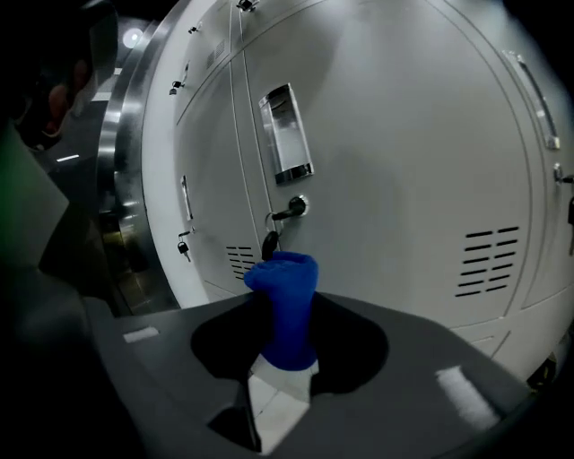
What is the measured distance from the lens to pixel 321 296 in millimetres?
85

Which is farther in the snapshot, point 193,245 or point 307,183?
point 193,245

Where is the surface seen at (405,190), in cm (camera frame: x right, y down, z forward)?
(8.9, -2.8, 8.2)

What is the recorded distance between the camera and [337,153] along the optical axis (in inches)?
4.03

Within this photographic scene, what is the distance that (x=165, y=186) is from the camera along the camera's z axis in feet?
0.978

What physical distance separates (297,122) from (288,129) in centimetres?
1.2

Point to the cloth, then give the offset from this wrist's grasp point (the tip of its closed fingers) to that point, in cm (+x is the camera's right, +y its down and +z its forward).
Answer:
(285,306), offset (0.5, 0.1, -2.1)

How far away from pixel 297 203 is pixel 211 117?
224 millimetres

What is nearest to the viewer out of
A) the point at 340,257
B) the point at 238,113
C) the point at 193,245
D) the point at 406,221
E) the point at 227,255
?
the point at 406,221

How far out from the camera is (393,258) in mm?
96

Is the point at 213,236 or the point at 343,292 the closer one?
the point at 343,292

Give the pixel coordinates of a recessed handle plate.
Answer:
(287,135)

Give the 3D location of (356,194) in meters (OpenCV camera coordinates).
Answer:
(0.056, -0.027, 0.103)

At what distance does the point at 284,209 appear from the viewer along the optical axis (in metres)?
0.141

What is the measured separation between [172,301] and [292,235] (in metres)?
0.376

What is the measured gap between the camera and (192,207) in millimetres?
268

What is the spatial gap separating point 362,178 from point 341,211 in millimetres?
32

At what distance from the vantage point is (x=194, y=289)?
13.09 inches

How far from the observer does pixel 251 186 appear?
159 millimetres
